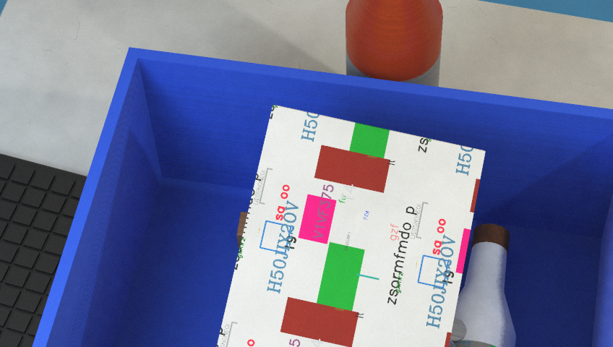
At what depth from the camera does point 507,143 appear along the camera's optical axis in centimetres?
116.2

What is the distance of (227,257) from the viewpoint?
1.249 m

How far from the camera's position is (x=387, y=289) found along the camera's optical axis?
3.385 feet

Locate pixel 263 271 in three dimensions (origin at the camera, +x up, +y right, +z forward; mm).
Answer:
(-68, -30, 1031)

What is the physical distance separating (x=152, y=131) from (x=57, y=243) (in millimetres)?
124

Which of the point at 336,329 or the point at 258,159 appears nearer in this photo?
the point at 336,329

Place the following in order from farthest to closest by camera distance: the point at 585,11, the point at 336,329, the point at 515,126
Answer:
the point at 585,11 > the point at 515,126 > the point at 336,329

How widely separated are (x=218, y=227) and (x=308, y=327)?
0.863ft

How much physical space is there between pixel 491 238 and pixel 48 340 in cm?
37.6

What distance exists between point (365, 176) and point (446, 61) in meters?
0.338

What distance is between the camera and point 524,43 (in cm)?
137.1

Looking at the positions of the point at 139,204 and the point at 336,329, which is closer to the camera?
the point at 336,329

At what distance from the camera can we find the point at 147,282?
1239 mm

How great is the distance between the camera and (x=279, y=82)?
115.1cm

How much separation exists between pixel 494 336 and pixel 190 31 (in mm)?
443

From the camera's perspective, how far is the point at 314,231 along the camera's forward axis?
104.1 centimetres

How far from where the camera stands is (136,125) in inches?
46.69

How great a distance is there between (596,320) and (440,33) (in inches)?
10.22

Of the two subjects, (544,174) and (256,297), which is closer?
(256,297)

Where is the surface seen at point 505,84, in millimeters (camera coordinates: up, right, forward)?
(80, 180, 1345)

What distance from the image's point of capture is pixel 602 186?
1.186 meters

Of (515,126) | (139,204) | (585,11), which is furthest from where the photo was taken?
(585,11)

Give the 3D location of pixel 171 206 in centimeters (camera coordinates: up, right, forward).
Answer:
(-2.8, -11.6, 128.0)
